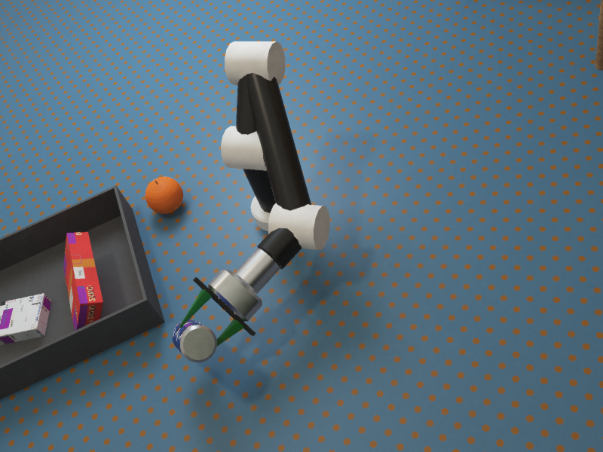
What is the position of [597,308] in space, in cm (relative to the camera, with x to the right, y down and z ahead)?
(43.8, 12.2, 103.5)

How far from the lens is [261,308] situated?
118.6cm

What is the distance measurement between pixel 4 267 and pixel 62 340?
0.33 metres

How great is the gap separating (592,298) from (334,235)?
435mm

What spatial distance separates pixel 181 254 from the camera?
1307 mm

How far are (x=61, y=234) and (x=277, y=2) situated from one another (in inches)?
31.22

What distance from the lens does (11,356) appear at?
1.25 meters

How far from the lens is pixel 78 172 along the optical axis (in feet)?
5.01

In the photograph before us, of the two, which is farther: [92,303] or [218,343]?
[92,303]

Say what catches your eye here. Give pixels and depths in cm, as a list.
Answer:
- box (81, 280): 120.1 cm

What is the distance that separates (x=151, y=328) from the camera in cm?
121.6

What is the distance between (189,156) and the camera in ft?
4.83

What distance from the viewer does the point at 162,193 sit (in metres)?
1.33

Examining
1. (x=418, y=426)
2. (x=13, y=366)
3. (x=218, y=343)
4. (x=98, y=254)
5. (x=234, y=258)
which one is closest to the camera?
(x=418, y=426)

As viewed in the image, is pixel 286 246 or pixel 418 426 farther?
pixel 286 246

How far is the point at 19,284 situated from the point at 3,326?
0.12 meters

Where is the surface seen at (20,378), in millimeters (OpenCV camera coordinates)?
(-476, 259, 1186)

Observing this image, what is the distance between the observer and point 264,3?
175.5 centimetres
